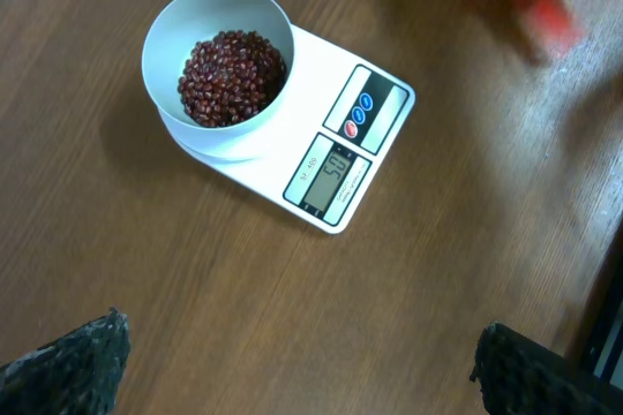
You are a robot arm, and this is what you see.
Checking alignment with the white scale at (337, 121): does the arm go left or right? Going by the photo, right.
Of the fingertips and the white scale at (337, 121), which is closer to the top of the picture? The white scale at (337, 121) is closer to the top edge than the fingertips.
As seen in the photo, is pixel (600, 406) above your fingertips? No.
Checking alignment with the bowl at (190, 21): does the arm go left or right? Going by the photo, left.
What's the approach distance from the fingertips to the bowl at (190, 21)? The bowl at (190, 21): 27.7 cm.
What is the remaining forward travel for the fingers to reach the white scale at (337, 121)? Around 26.6 cm forward.
